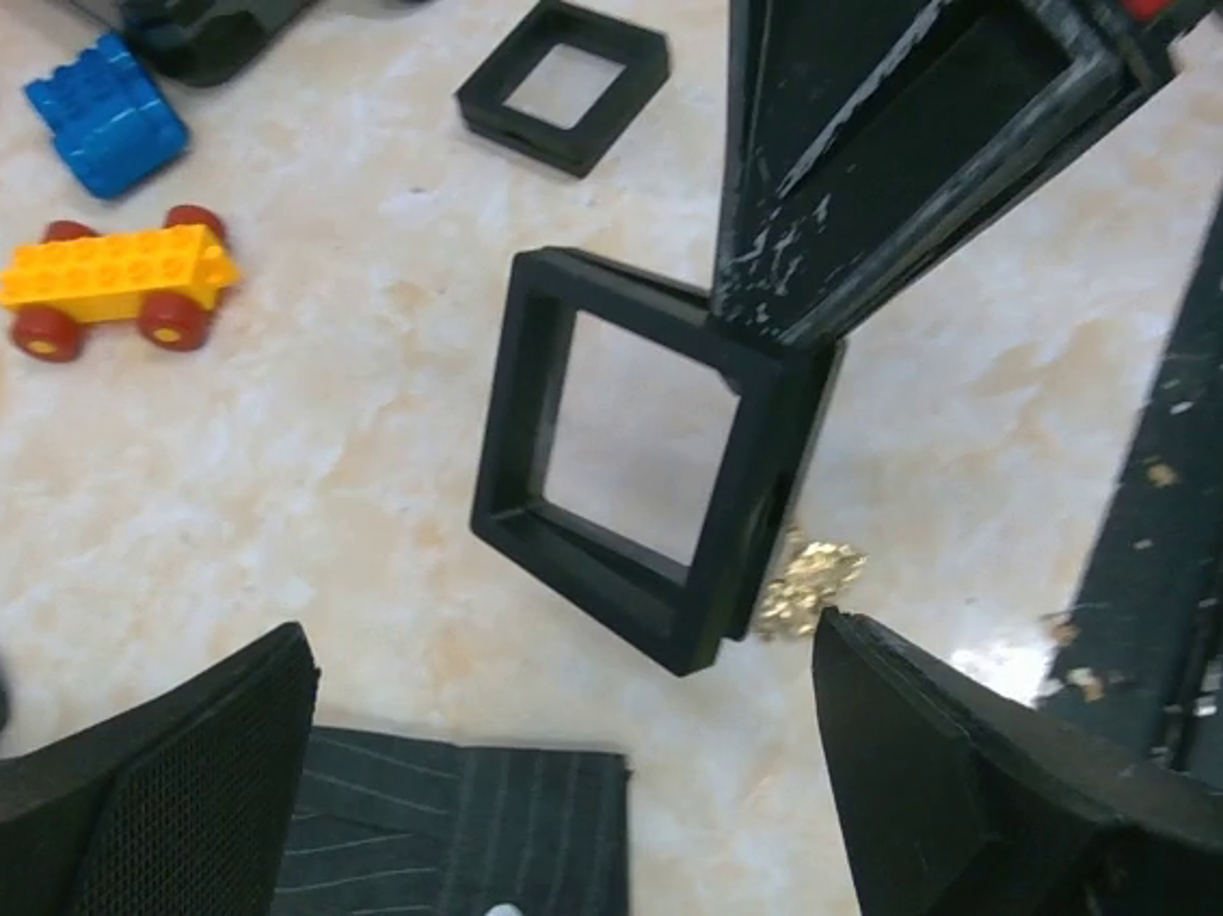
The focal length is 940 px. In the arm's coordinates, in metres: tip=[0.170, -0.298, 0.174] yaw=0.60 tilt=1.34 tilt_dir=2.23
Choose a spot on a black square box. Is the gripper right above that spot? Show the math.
Black square box: pixel (670, 605)
Going straight down, the gripper lands at: (701, 805)
Error right in the picture ≈ 0.010 m, ignoring height (the point only appears left of the landing spot because of the viewpoint)
Error up in the picture ≈ 0.021 m
Picture right, in the arm's axes = (cos(yaw), sin(yaw)) = (cos(0.60), sin(0.60)) = (0.825, 0.565)
Picture up, in the arm's axes = (-sin(yaw), cos(yaw)) = (-0.565, 0.825)
Move = error right × picture right + error up × picture up = 0.010 × (0.825, 0.565) + 0.021 × (-0.565, 0.825) = (-0.004, 0.023) m
New position = tip + move = (0.170, -0.298) + (-0.004, 0.023) = (0.166, -0.275) m
Distance to move = √((-0.004)² + 0.023²) = 0.023 m
Lined up (within 0.02 m)? 0.023 ≥ 0.02, so no
